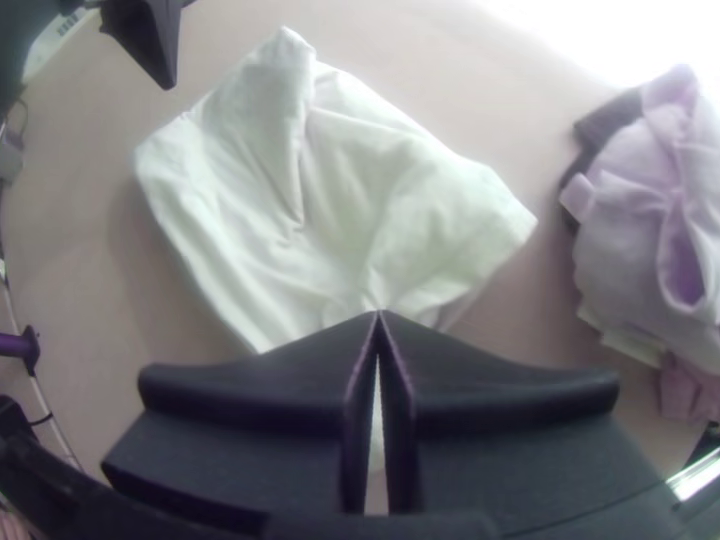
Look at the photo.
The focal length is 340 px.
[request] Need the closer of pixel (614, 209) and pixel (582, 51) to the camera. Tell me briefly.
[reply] Pixel (614, 209), by the look of it.
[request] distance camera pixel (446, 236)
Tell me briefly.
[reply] Roughly 18.7 cm from the viewpoint.
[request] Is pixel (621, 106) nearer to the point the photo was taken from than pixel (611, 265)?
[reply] no
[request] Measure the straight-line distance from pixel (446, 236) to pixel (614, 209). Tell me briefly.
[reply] About 11.1 cm, straight-line.
